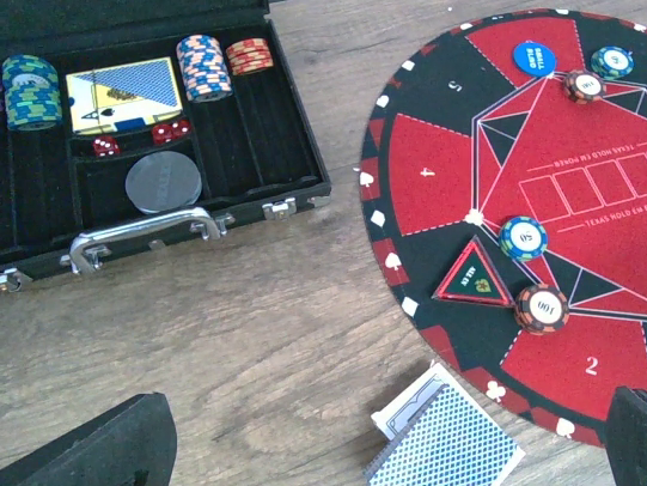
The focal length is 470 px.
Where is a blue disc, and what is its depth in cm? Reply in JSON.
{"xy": [535, 59], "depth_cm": 51.5}
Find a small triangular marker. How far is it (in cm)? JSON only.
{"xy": [474, 283], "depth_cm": 39.8}
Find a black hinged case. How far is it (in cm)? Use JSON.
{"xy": [80, 13], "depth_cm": 41.1}
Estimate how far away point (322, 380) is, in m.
0.359
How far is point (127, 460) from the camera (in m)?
0.079
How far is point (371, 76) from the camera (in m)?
0.488
